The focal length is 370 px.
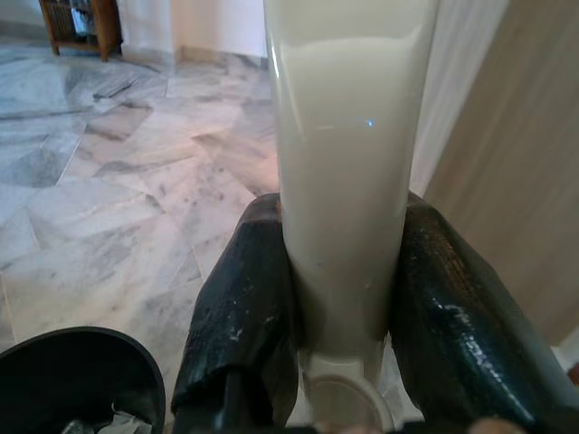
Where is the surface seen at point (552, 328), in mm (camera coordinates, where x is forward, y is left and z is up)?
(865, -617, -272)

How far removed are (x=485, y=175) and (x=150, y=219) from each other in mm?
956

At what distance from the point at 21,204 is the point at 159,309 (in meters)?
0.642

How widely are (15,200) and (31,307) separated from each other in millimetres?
474

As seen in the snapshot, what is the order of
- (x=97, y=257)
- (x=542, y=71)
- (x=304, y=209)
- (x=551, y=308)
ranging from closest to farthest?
1. (x=304, y=209)
2. (x=542, y=71)
3. (x=551, y=308)
4. (x=97, y=257)

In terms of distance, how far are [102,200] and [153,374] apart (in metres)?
0.865

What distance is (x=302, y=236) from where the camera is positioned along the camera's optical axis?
6.0 centimetres

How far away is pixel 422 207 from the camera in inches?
2.75

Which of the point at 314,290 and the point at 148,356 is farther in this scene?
the point at 148,356

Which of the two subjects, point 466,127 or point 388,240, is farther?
point 466,127

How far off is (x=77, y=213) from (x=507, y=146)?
1.177 meters

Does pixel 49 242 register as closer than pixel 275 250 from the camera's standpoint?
No

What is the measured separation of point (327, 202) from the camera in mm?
57

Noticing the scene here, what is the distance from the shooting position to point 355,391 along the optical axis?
0.068 m

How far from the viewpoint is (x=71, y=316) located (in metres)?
0.878

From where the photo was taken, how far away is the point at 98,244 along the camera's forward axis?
1065 mm

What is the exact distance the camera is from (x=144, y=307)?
3.014 ft

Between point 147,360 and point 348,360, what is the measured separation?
1.778 ft

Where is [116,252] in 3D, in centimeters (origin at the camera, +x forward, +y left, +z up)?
(105.0, 50.1, -11.3)

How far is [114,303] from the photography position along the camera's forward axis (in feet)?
3.019

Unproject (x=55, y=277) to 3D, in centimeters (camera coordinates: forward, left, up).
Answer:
(96.2, 61.9, -16.8)

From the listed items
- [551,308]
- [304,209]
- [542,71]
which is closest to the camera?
[304,209]

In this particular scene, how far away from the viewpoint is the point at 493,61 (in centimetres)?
52.9
